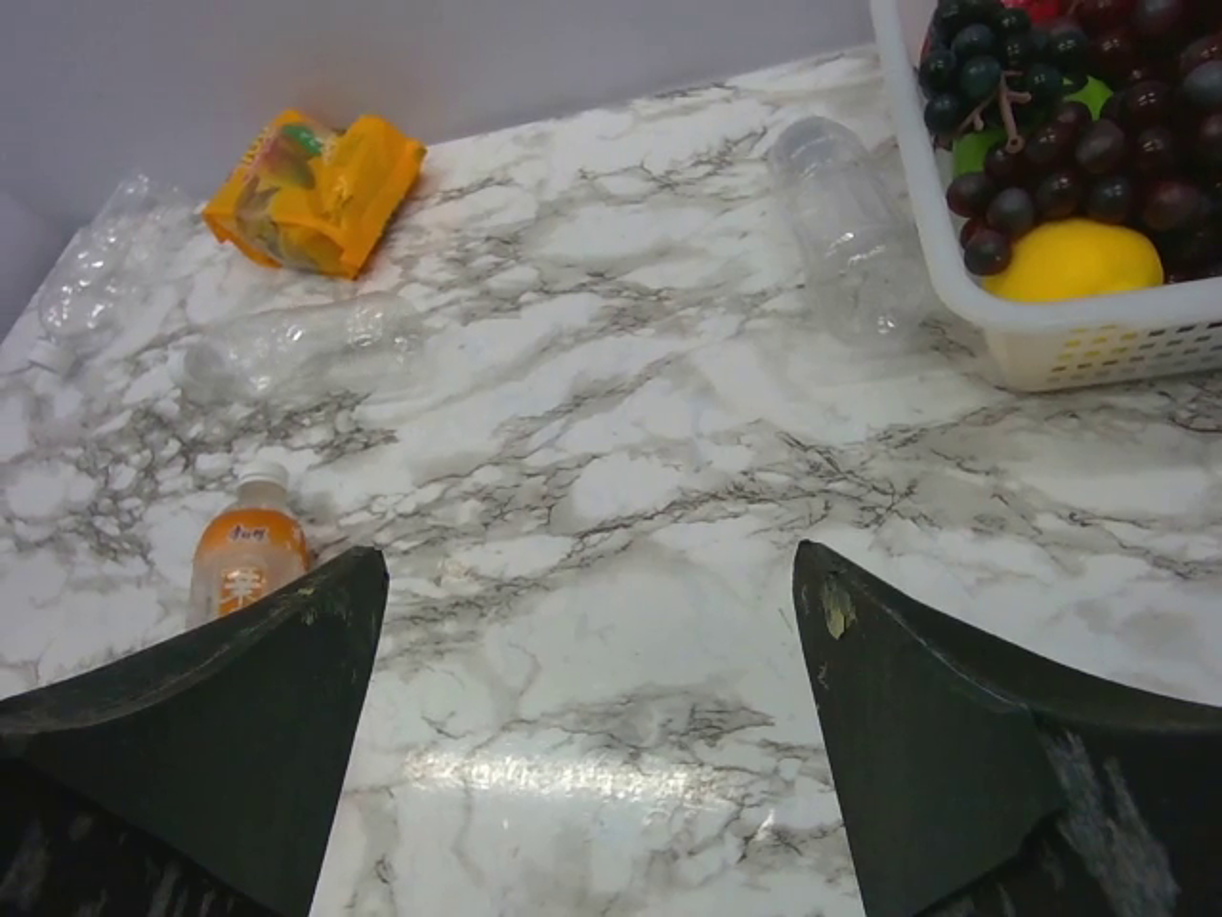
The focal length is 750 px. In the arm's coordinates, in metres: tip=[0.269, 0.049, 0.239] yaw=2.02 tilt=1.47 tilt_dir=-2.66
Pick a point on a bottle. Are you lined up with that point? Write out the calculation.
Bottle: at (252, 553)
Spot straight below the gripper: (771, 778)
Gap right in the picture ≈ -0.270 m
Gap up in the picture ≈ 0.129 m
Picture right, in the arm's axes = (cos(yaw), sin(yaw)) = (cos(2.02), sin(2.02)) = (-0.434, 0.901)
Picture up, in the arm's axes = (-sin(yaw), cos(yaw)) = (-0.901, -0.434)
Move = gap right × picture right + gap up × picture up = -0.270 × (-0.434, 0.901) + 0.129 × (-0.901, -0.434) = (0.001, -0.299) m
New position = tip + move = (0.269, 0.049) + (0.001, -0.299) = (0.270, -0.250) m
Length of the move = √(0.001² + (-0.299)²) = 0.299 m
Lined up (within 0.02 m)? 0.299 ≥ 0.02, so no
